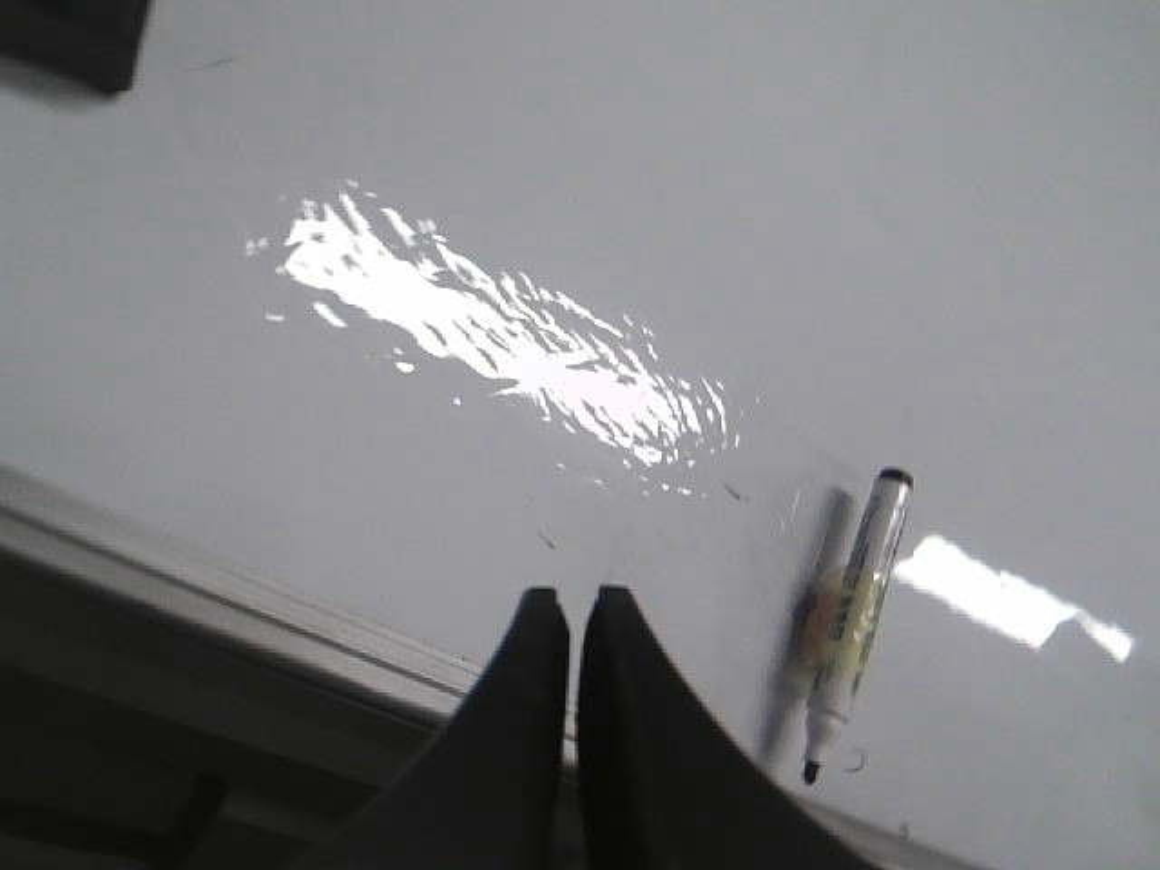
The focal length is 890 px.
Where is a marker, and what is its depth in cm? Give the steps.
Location: (852, 629)
Endpoints: (810, 784), (895, 469)
Span in pixels = sqrt((895 - 810)**2 + (784 - 469)**2) = 326 px
Physical span ~ 13.4 cm
Distance = focal length * physical span / span in pixels = 890 * 13.4 / 326 = 36.6 cm
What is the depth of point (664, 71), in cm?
38.4
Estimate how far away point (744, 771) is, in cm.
7.5
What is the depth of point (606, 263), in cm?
35.0
